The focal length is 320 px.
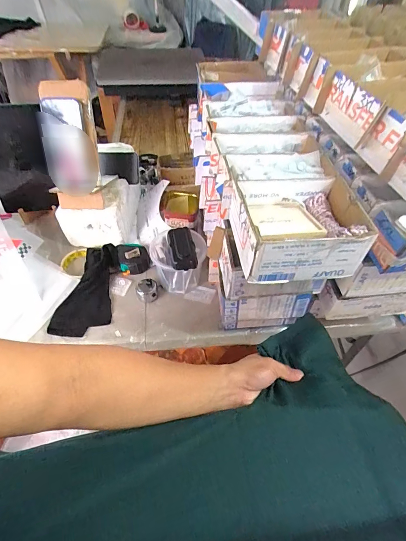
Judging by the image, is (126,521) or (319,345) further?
(319,345)

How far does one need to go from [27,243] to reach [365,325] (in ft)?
2.507

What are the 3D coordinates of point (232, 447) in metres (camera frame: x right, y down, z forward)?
(0.037, 0.223, 0.405)

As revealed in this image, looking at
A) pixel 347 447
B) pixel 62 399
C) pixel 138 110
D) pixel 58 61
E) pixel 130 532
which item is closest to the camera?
pixel 62 399

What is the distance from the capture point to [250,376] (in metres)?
0.456

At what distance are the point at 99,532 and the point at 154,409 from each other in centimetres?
13.1

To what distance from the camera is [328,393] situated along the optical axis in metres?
0.463

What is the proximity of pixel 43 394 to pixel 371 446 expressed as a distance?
404 mm

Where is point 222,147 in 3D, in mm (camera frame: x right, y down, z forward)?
(33, -209, 545)

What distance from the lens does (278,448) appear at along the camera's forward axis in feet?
1.343

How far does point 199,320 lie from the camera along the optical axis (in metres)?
0.673

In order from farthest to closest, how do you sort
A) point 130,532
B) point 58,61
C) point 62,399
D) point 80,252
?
1. point 58,61
2. point 80,252
3. point 130,532
4. point 62,399

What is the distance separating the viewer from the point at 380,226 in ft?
1.392

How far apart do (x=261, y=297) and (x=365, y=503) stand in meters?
0.289

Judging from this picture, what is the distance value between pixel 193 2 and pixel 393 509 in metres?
2.536

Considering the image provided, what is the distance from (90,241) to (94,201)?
121mm

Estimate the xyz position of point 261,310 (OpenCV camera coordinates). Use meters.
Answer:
(0.100, 0.070, 0.555)

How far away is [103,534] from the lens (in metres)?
0.340

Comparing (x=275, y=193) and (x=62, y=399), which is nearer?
(x=62, y=399)

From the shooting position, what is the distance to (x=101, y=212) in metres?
0.744

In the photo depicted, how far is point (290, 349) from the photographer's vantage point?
0.524 metres

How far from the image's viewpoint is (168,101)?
5.081 ft

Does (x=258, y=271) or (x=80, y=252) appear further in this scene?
(x=80, y=252)
